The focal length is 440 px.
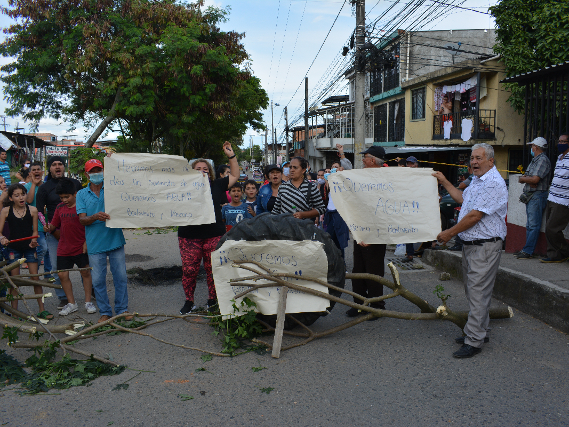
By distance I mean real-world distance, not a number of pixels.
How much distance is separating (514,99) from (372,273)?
46.9 ft

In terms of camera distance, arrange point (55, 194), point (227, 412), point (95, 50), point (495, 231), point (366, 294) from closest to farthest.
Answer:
1. point (227, 412)
2. point (495, 231)
3. point (366, 294)
4. point (55, 194)
5. point (95, 50)

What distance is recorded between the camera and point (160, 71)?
17.2m

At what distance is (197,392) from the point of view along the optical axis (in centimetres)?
347

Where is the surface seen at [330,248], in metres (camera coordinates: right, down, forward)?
(0.46, 0.35, 4.38)

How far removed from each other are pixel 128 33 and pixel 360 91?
9327 millimetres

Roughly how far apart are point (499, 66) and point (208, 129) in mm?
15034

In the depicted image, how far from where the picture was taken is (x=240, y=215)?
6.77m

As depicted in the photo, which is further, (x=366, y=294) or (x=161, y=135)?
(x=161, y=135)

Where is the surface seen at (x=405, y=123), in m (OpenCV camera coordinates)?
(7.14, -5.35, 26.03)

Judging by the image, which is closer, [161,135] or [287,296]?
[287,296]

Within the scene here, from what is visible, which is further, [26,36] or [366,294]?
[26,36]

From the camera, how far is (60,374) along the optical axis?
3.76 metres

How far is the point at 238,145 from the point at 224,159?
6.98 metres

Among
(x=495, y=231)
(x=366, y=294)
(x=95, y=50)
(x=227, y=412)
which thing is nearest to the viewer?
(x=227, y=412)

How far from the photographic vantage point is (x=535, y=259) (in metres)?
6.69

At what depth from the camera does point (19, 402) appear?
11.1ft

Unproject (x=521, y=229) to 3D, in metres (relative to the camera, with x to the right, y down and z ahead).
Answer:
(4.06, 0.27, 7.49)

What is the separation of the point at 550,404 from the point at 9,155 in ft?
136

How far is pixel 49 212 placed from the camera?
22.0 ft

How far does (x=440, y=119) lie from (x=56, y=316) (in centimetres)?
2059

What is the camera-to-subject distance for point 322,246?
4.26m

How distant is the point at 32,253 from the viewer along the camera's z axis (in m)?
5.92
